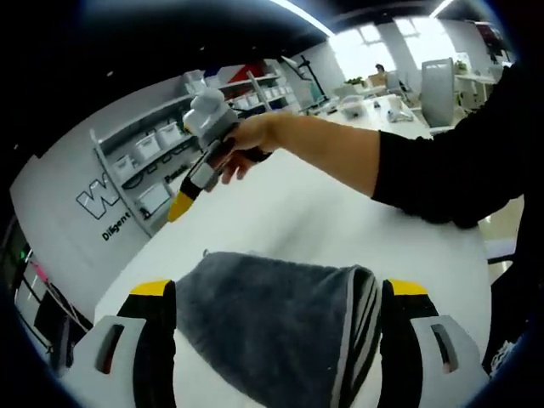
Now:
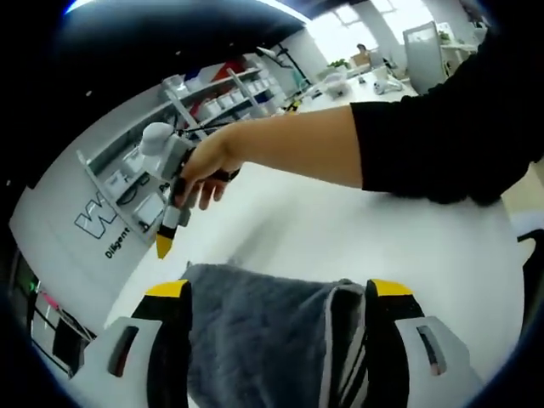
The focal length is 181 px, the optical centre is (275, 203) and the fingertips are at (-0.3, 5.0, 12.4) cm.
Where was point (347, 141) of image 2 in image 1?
[370, 156]
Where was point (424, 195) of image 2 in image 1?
[420, 214]
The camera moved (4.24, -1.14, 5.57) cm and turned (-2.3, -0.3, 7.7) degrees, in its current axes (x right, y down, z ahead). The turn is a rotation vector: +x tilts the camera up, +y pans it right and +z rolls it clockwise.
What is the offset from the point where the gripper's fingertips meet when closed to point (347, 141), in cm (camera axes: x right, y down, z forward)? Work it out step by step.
Same point in image 1: (370, 156)
Lens distortion: too large to triangulate
Depth by eye ≈ 16.9 cm
Right of the camera ≈ 7.5 cm
Down from the camera ≈ -6.5 cm
From the fingertips = (right, down, depth) − fingertips = (7.5, -6.5, 16.9) − (-0.3, 5.0, 12.4) = (7.8, -11.5, 4.5) cm
Between the fingers? no
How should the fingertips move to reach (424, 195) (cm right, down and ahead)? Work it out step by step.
Same point in image 1: (420, 214)
Lens distortion: too large to triangulate
Depth by eye ≈ 16.0 cm
Right of the camera ≈ 17.8 cm
Down from the camera ≈ -0.9 cm
From the fingertips = (right, down, depth) − fingertips = (17.8, -0.9, 16.0) − (-0.3, 5.0, 12.4) = (18.1, -5.9, 3.6) cm
Between the fingers? no
